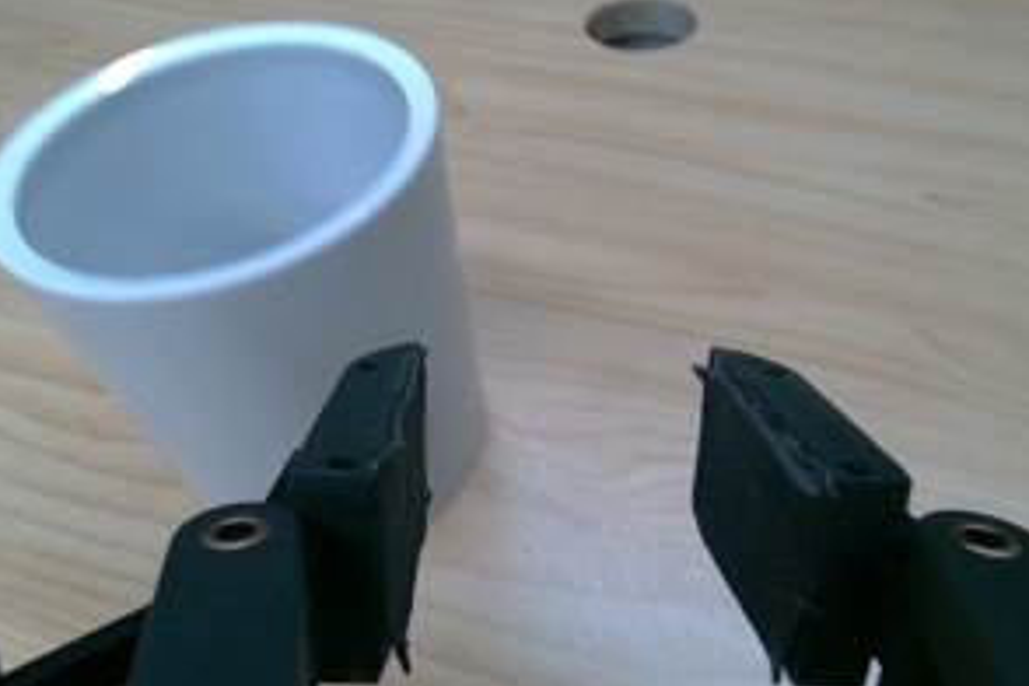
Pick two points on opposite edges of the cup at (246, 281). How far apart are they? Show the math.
Real size ≈ 7.4 cm
Endpoints: (50, 311), (455, 251)
Size in the image = √((455 − 50)² + (311 − 251)²) = 409 px
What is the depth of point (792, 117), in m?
0.285
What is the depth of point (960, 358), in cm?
20.8
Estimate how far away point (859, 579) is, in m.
0.076
